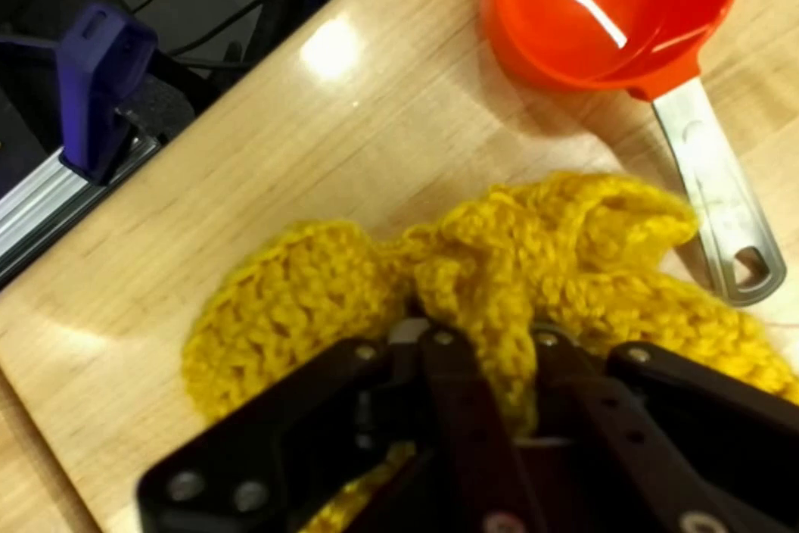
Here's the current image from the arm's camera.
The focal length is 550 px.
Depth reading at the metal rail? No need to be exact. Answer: 290mm
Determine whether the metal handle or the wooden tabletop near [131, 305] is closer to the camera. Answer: The metal handle
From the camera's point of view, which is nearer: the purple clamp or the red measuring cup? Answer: The red measuring cup
